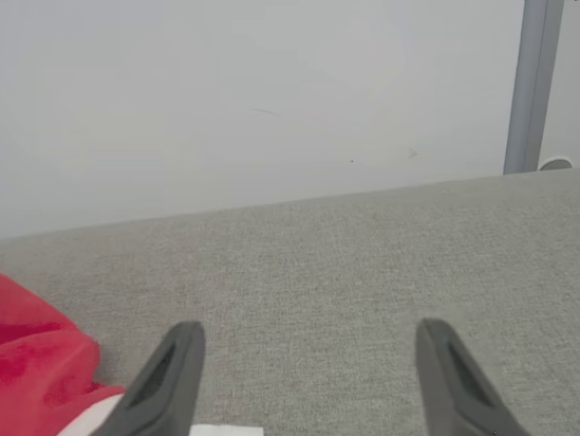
Estimate the camera's range to the spot at [4, 279].
A. 0.060 meters B. 0.252 meters C. 0.123 meters D. 0.513 meters
Answer:
B.
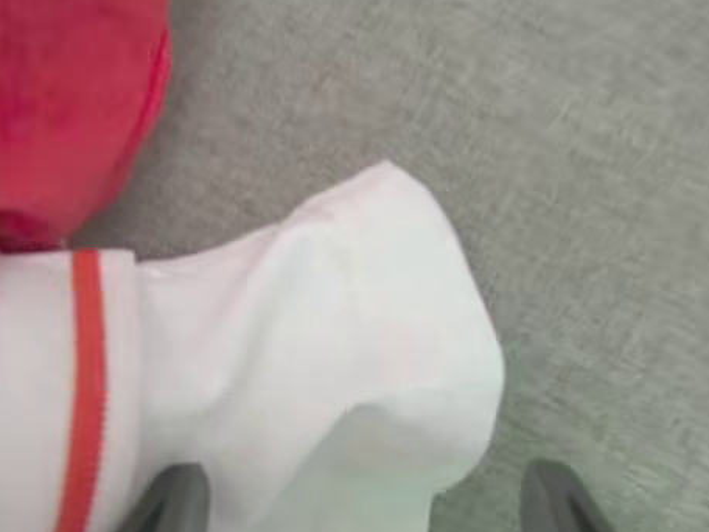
Estimate the camera's range to the spot at [170, 526].
A. 0.088 meters B. 0.166 meters
Answer:
A.
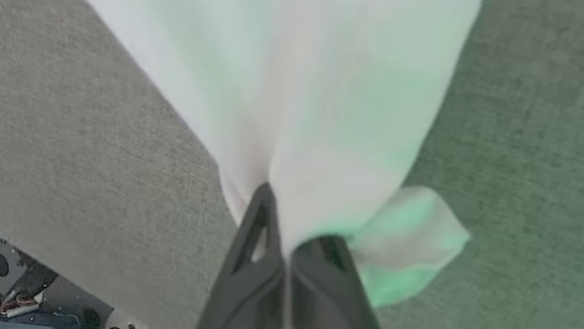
Estimate the camera's range to the spot at [521, 248].
A. 0.109 meters B. 0.053 meters
Answer:
A.
